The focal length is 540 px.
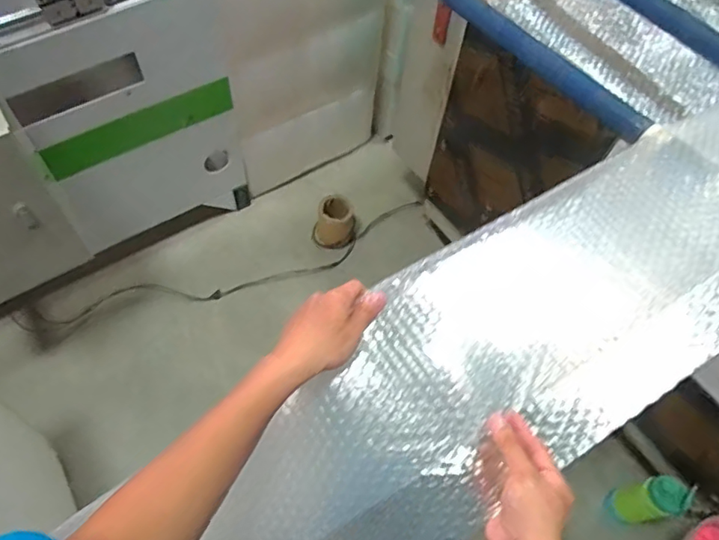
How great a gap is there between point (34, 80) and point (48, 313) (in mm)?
640

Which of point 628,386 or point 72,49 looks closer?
point 628,386

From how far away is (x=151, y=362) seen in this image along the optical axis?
1.44 m

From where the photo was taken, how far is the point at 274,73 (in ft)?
4.40

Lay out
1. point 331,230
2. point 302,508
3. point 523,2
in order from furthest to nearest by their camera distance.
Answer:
1. point 331,230
2. point 523,2
3. point 302,508

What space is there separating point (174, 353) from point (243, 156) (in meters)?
0.58

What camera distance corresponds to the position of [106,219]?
1348 millimetres

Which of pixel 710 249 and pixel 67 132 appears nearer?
pixel 710 249

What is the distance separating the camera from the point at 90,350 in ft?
4.62

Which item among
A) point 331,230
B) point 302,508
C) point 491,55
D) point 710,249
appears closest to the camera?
point 302,508

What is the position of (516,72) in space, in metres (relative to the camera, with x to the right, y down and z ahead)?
(0.290, -0.369, 1.034)

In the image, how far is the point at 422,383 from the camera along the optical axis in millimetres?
509

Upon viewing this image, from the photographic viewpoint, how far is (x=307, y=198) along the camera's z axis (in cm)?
165.3

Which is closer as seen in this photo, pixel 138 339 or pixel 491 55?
pixel 491 55

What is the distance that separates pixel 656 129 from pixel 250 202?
115.6cm

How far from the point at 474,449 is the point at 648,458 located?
3.093ft

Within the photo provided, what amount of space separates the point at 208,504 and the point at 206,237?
1.23m

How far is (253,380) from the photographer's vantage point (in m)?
0.45

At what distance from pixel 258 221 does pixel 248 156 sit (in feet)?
0.68

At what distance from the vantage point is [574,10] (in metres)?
0.95

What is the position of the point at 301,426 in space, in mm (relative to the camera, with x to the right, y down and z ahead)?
(-56, 148, 510)

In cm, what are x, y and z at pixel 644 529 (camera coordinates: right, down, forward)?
(60.6, 55.5, 121.6)

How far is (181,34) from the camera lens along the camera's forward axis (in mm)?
1096
